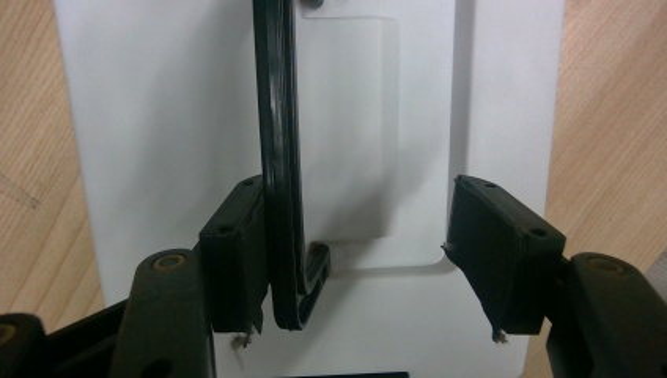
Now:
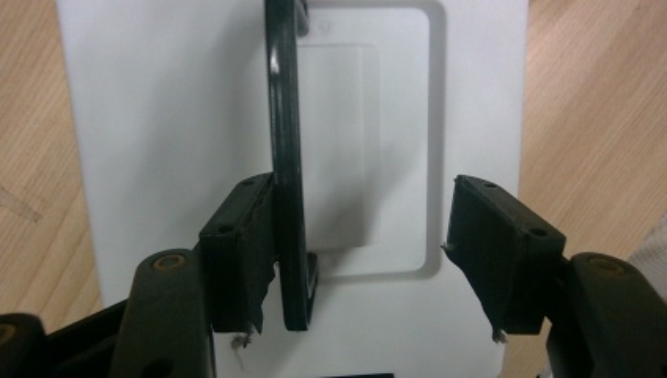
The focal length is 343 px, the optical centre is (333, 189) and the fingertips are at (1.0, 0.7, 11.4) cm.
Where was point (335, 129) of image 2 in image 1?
[350, 118]
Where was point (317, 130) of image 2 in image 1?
[331, 117]
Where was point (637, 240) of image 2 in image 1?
out of view
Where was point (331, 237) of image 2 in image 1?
[346, 228]
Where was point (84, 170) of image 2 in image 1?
[83, 170]
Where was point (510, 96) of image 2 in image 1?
[543, 77]
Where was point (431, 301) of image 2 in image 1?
[449, 297]
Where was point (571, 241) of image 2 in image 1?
[599, 236]
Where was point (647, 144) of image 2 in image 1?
out of view
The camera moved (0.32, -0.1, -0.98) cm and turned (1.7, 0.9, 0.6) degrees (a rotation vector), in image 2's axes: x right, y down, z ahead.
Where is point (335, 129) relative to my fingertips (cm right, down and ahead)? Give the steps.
Same point in image 1: (350, 118)
Lens distortion: small, but the shift is too small to rely on once the turn is undone
Depth by eye ≈ 13.5 cm
Right of the camera = (x − centre x) × depth ÷ focal length = (335 − 333) × 13.5 ÷ 343 = 0.1 cm
Down from the camera = (y − centre y) × depth ÷ focal length = (129 − 189) × 13.5 ÷ 343 = -2.4 cm
From the fingertips = (right, down, depth) − fingertips = (0.1, -2.4, 13.5) − (1.0, 0.7, 11.4) = (-0.9, -3.1, 2.1) cm
Between the fingers? no
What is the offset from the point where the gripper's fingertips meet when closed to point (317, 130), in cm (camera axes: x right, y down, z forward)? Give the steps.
Same point in image 1: (331, 117)
Lens distortion: small
With the camera's turn undone = (331, 117) rotated by (-1.7, -0.9, -0.6) degrees = (325, 128)
Shift in x = 325 − 317 = 8 px, too small to triangulate
Depth by eye ≈ 13.5 cm
Right of the camera = (x − centre x) × depth ÷ focal length = (317 − 333) × 13.5 ÷ 343 = -0.6 cm
Down from the camera = (y − centre y) × depth ÷ focal length = (130 − 189) × 13.5 ÷ 343 = -2.3 cm
From the fingertips = (right, down, depth) − fingertips = (-0.6, -2.3, 13.5) − (1.0, 0.7, 11.4) = (-1.6, -3.0, 2.1) cm
Between the fingers? no
